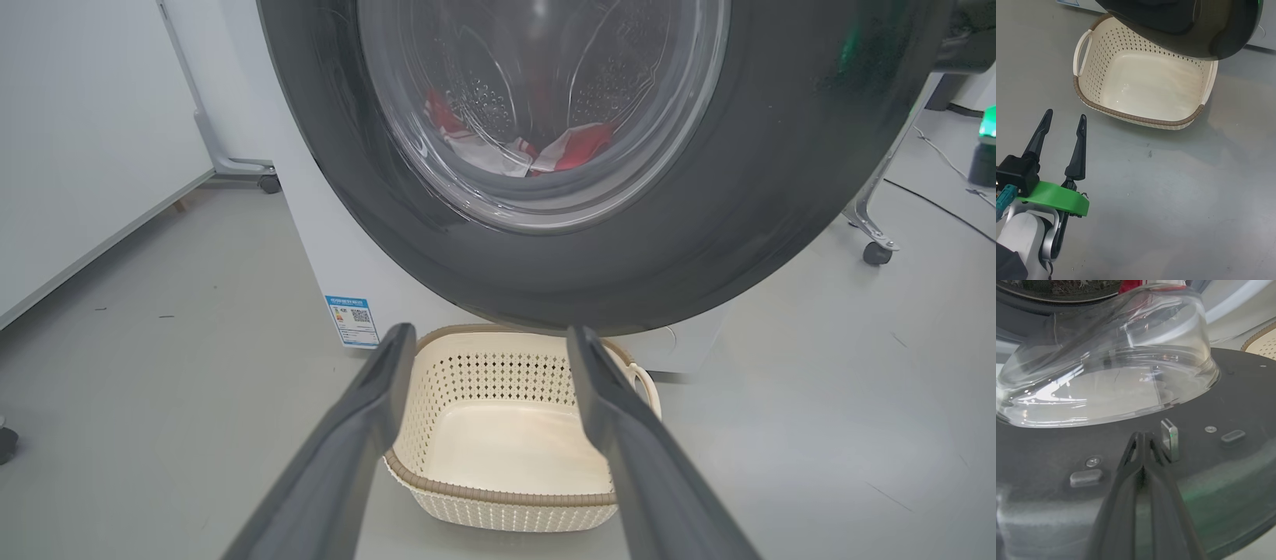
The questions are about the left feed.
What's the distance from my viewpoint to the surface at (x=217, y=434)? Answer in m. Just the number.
0.493
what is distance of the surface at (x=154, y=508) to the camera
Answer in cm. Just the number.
41.8
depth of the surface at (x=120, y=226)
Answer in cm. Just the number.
72.9
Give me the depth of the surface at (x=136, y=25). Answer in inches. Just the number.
27.5
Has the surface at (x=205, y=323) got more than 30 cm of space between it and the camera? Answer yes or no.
yes
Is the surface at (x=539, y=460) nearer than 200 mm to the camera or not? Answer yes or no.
no
